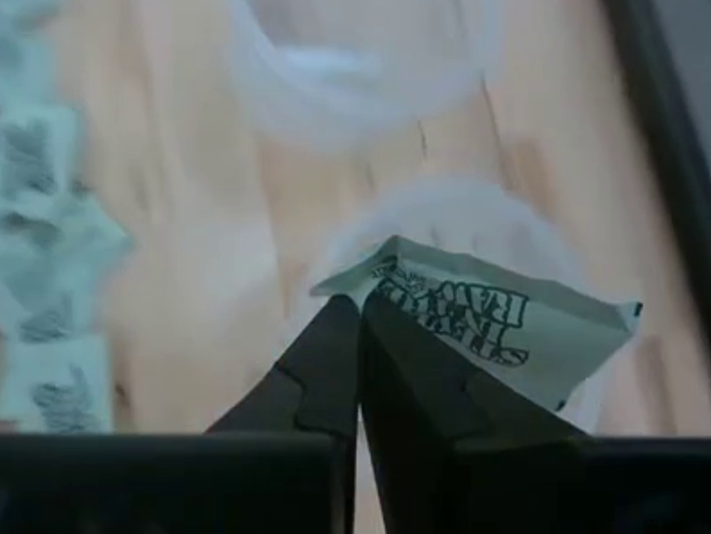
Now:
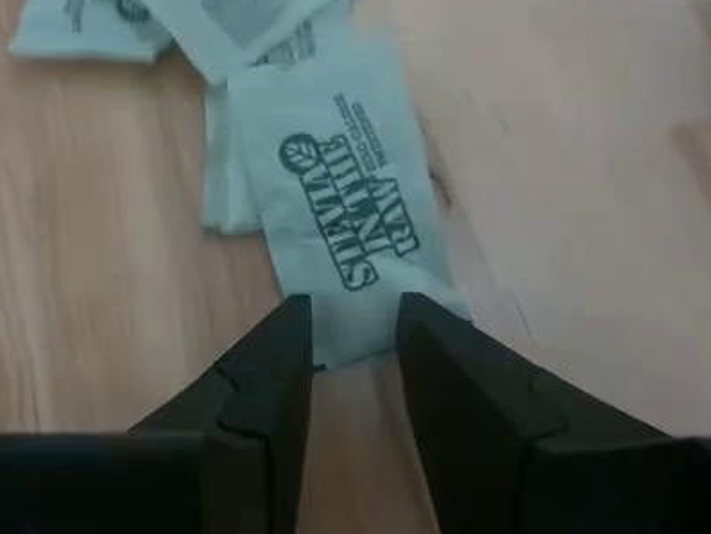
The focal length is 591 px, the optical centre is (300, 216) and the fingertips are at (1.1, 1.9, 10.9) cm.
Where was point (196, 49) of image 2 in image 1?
out of view
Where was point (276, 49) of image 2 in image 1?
[47, 311]
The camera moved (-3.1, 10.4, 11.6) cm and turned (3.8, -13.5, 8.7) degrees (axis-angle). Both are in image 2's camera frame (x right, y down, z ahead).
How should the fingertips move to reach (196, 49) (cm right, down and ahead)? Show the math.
Match in image 1: out of view, so can't triangulate
Depth by eye ≈ 13.2 cm
Right of the camera = (x − centre x) × depth / focal length = (196 − 300) × 13.2 / 591 = -2.3 cm
Down from the camera = (y − centre y) × depth / focal length = (49 − 216) × 13.2 / 591 = -3.7 cm
From the fingertips = (right, down, depth) − fingertips = (-2.3, -3.7, 13.2) − (1.1, 1.9, 10.9) = (-3.4, -5.6, 2.3) cm
Would closing now pinch that exact spot? no
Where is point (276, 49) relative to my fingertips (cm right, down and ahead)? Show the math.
Match in image 1: (47, 311)
Lens distortion: small
Corrected for the turn = (47, 311) rotated by (-3.8, 13.5, -8.7) degrees = (215, 369)
Disparity in y = 369 − 49 = 320 px
Pixels from centre = 369 − 216 = 153 px
Depth = (focal length × move down − pixels from centre × move ahead) / disparity = (591 × 10.4 − 153 × 11.6) / 320 = (6146.4 − 1774.8) / 320 = 4371.6 / 320 = 13.7 cm
Right of the camera = (x − centre x) × depth / focal length = (276 − 300) × 13.7 / 591 = -0.6 cm
Down from the camera = (y − centre y) × depth / focal length = (49 − 216) × 13.7 / 591 = -3.9 cm
From the fingertips = (right, down, depth) − fingertips = (-0.6, -3.9, 13.7) − (1.1, 1.9, 10.9) = (-1.7, -5.8, 2.8) cm
Would closing now pinch that exact spot? no
